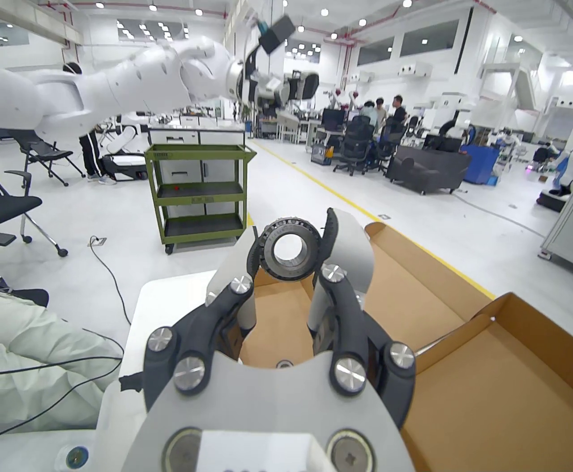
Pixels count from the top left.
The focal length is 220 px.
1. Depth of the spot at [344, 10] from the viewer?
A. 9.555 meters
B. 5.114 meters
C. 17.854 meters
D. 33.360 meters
B.
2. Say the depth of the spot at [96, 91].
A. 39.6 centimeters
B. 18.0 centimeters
A.
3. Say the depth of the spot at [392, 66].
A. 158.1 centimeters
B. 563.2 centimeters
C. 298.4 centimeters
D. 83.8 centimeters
B.
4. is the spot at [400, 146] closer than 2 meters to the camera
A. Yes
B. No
B.
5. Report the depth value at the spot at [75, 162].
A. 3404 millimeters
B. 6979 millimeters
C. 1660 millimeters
A.
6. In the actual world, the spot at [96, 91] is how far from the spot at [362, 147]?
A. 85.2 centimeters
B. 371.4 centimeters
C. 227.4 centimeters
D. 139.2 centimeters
B.
